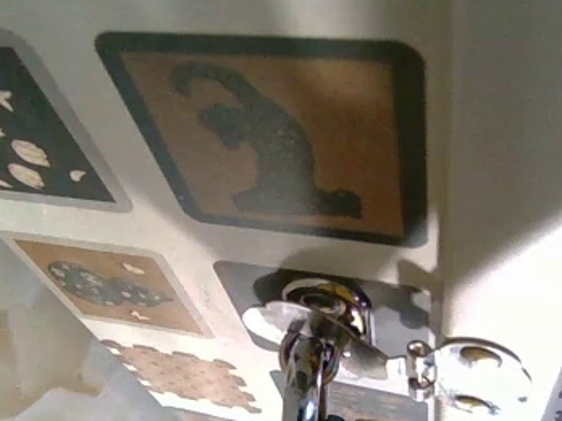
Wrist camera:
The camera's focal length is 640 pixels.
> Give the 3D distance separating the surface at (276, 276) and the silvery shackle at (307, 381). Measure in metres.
About 0.014 m
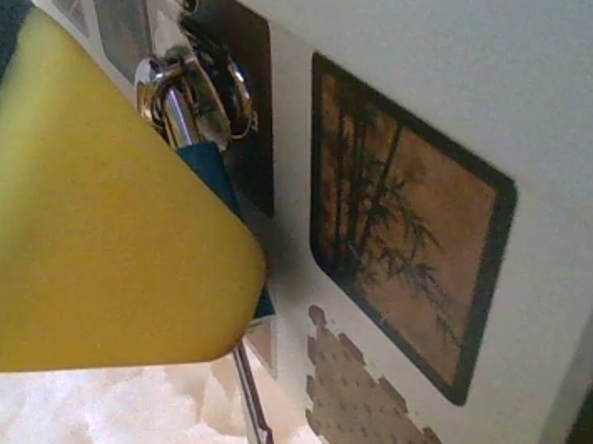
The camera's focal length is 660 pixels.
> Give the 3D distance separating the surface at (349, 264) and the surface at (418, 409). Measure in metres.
About 0.018 m
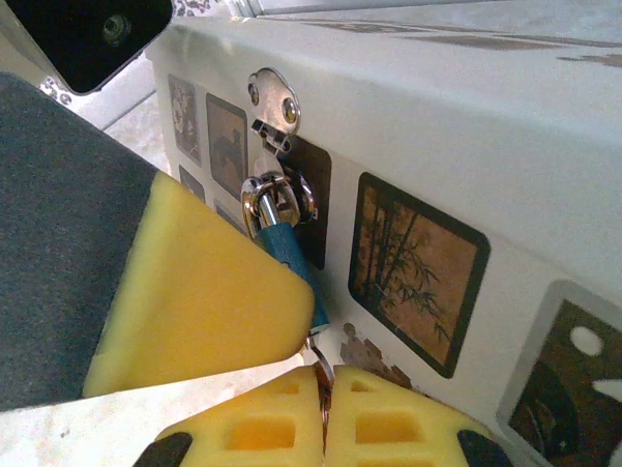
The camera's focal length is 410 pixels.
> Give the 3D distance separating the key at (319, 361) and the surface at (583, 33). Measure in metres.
About 0.360 m
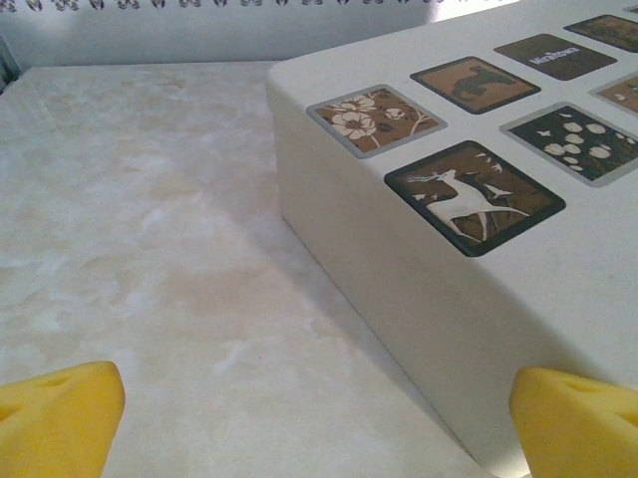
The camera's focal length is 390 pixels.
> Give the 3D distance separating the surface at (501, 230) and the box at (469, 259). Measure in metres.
About 0.014 m
